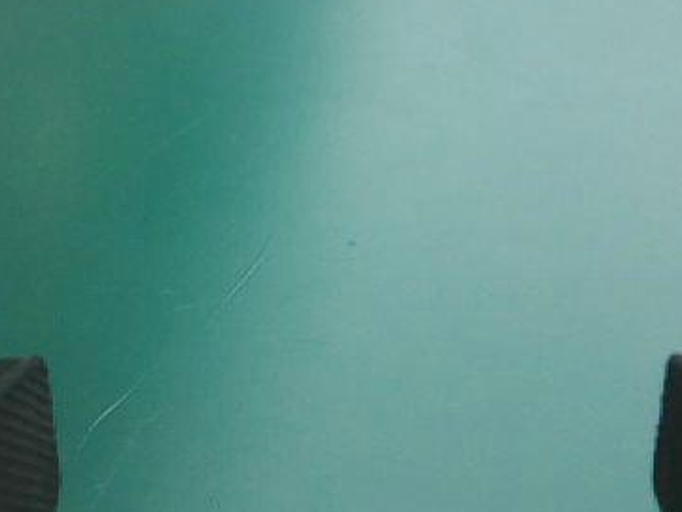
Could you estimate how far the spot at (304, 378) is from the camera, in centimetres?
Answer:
That's 31.3 centimetres.
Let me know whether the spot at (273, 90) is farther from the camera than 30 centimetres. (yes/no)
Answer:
Yes.
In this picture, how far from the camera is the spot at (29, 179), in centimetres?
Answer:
Depth: 38.4 centimetres.
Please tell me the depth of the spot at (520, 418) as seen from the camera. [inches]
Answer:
Close to 12.1 inches.
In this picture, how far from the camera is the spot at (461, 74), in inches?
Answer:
Depth: 18.4 inches.
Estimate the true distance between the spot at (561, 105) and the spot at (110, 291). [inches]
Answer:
That's roughly 9.3 inches.
